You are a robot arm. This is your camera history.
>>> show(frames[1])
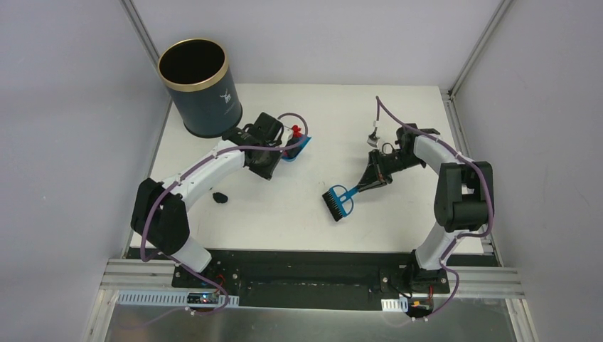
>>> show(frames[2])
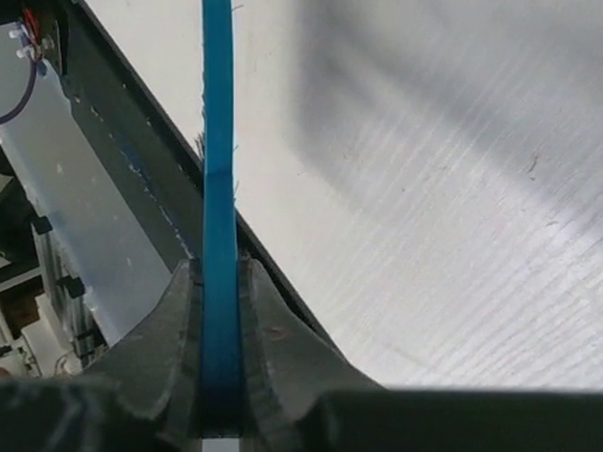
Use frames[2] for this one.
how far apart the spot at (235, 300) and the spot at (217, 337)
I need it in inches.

0.3 inches.

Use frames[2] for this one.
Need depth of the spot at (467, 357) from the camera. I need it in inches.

9.6 inches.

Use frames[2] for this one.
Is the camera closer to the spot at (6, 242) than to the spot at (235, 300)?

No.

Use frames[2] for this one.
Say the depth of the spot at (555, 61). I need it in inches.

6.6 inches.

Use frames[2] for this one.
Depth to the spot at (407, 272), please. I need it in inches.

10.0 inches.

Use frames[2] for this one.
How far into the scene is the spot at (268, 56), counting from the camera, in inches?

10.6 inches.

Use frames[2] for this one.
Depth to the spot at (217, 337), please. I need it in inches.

4.3 inches.

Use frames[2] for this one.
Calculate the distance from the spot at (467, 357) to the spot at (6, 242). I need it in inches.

105.7 inches.

